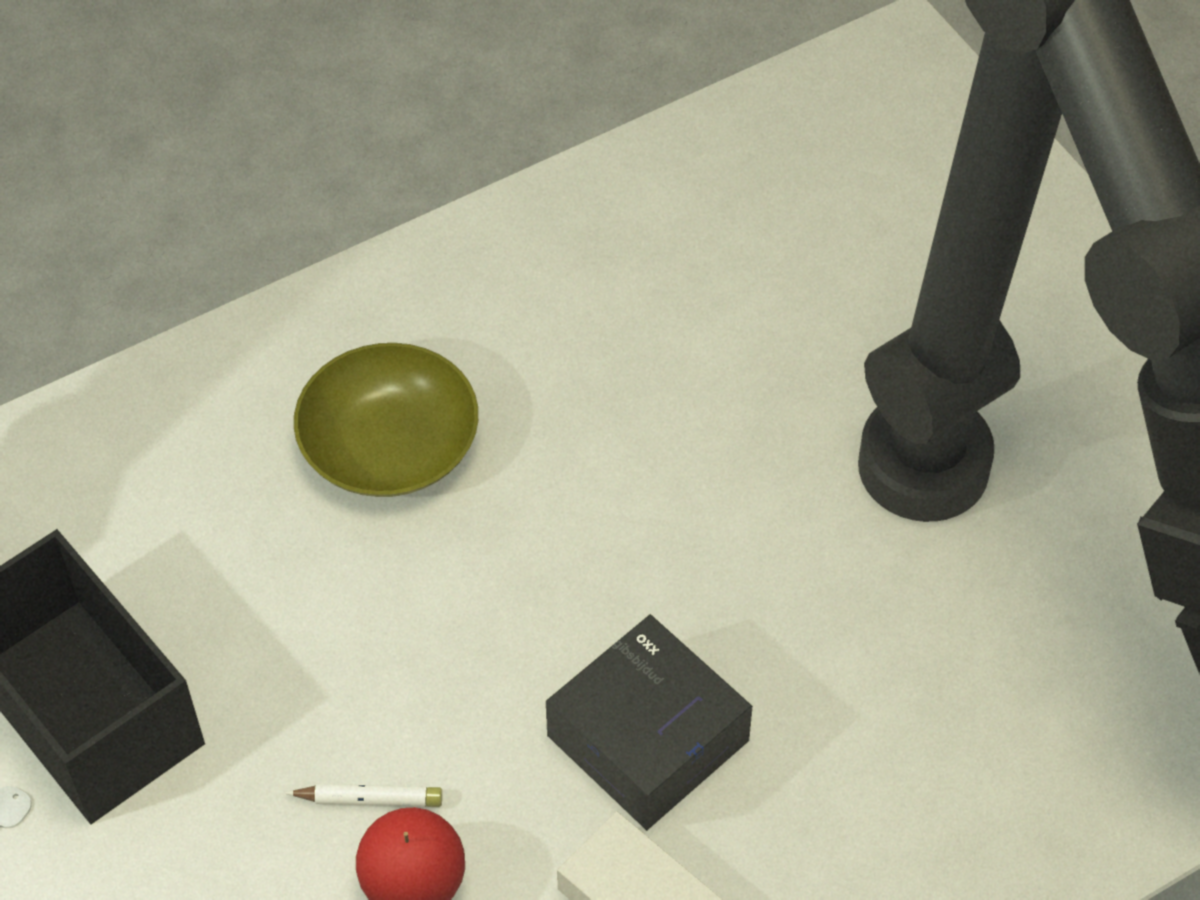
Where along the depth axis is the marker @ x=371, y=795, counting from the camera in cm? Roughly is fine. Don't use digits.
=> One hundred fifty centimetres
I'd like to know the distance between the box @ x=648, y=721 and the marker @ x=371, y=795. (Unit: cm) Roughly is fine. Don't use digits.
=> Eighteen centimetres
what is distance of the bin @ x=87, y=681 to the camera
(Unit: cm) Roughly is fine. Don't use digits.
=> One hundred fifty-six centimetres
Can you measure the bowl @ x=386, y=419 to pixel x=6, y=831 in cm? Roughly is fine. Don't use digits.
=> Thirty-eight centimetres
What is the depth value of pixel x=291, y=269 in cm? Roughly is fine. Don't use digits.
=> Two hundred eighty centimetres
I'd like the distance from the camera to the box @ x=648, y=721. (Unit: cm) Roughly is fine. Don't use digits.
=> One hundred forty-nine centimetres
